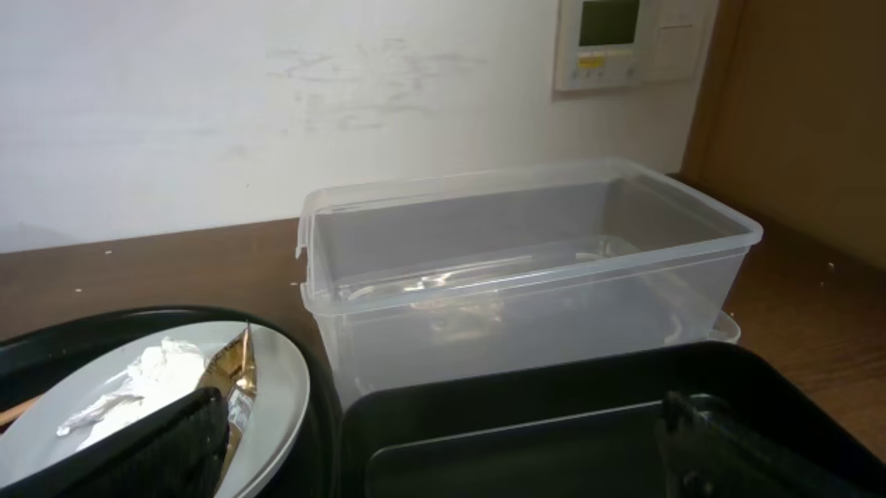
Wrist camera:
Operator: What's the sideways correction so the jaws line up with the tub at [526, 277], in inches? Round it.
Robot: Right 2 in.
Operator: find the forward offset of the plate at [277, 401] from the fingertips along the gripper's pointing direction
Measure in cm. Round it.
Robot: 16 cm.
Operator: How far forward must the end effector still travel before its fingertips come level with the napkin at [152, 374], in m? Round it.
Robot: 0.20 m.
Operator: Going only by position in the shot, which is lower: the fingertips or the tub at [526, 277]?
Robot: The fingertips.
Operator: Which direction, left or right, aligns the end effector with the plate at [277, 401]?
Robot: Left.
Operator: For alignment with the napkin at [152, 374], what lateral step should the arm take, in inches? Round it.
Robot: Left 9 in.
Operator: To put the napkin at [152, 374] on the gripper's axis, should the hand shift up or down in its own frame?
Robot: Down.
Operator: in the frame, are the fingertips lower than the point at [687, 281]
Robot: Yes.
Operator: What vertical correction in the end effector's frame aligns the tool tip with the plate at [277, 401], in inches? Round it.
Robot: Down 6 in.
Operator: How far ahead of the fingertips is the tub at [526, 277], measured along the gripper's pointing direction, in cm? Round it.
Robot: 17 cm.
